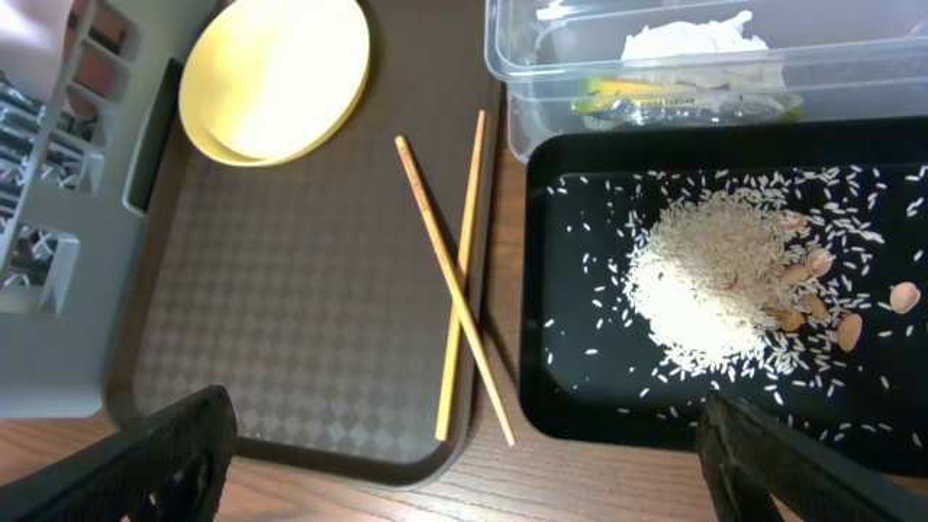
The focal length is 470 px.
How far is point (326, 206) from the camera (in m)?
0.375
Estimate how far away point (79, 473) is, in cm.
6.4
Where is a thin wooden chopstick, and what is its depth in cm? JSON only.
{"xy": [445, 263], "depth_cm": 33.1}
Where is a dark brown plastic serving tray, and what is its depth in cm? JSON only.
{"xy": [582, 389], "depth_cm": 29.8}
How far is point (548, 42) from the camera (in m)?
0.364
